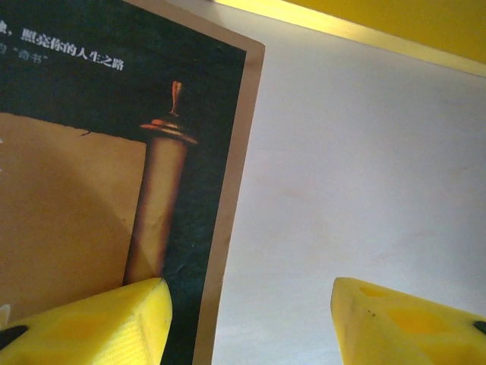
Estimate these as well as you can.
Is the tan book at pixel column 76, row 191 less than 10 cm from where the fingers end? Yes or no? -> yes
